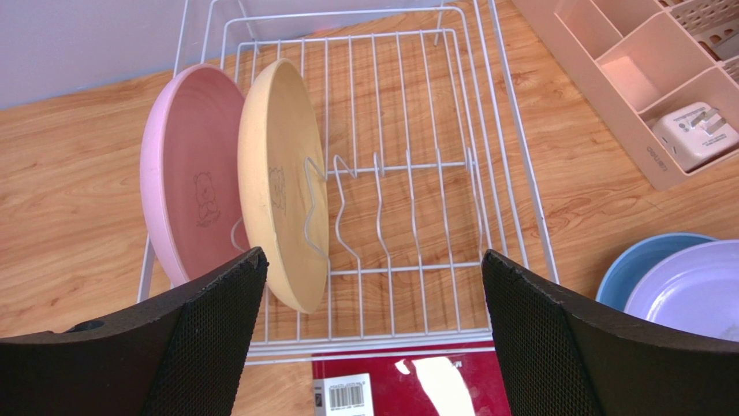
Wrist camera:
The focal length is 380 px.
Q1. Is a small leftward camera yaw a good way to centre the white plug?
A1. No

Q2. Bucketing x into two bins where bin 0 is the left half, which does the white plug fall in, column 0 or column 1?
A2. Column 1

